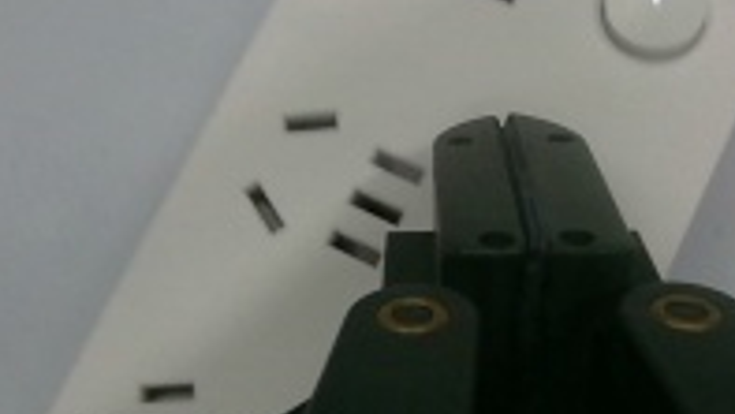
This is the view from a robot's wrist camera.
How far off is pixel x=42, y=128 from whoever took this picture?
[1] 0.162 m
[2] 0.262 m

1

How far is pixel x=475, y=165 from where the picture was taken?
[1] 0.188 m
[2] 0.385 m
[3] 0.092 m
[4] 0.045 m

3

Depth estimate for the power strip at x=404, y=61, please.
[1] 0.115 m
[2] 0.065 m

1

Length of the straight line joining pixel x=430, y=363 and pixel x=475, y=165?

0.030 m

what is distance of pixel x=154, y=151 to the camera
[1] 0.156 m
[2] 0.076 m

1

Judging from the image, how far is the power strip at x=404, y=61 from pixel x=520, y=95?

0.017 m

